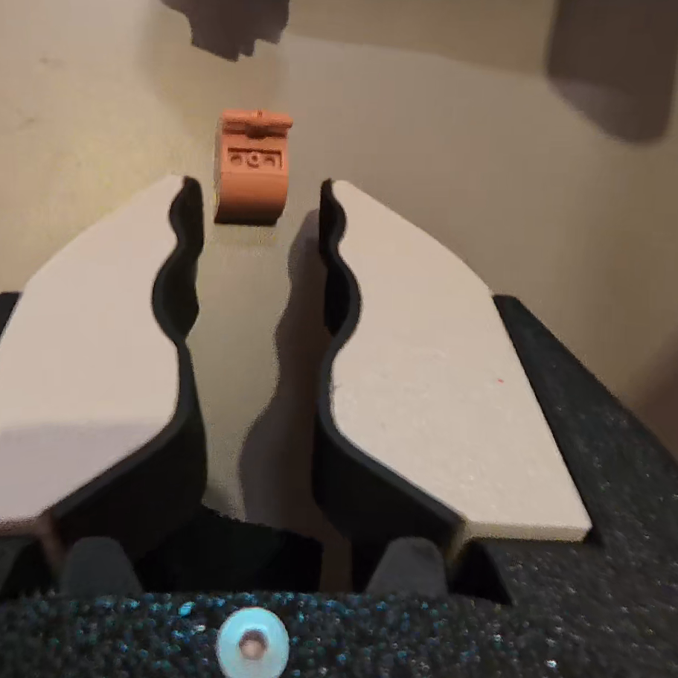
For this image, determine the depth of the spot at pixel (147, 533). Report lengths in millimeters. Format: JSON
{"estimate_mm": 75}
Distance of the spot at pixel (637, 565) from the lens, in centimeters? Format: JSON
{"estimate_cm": 7}
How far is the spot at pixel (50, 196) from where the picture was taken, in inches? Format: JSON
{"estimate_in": 5}
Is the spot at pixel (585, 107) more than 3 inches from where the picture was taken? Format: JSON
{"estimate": true}
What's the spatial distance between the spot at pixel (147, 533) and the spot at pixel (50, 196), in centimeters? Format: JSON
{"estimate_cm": 9}
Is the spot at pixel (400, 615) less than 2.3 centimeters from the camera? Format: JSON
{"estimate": false}
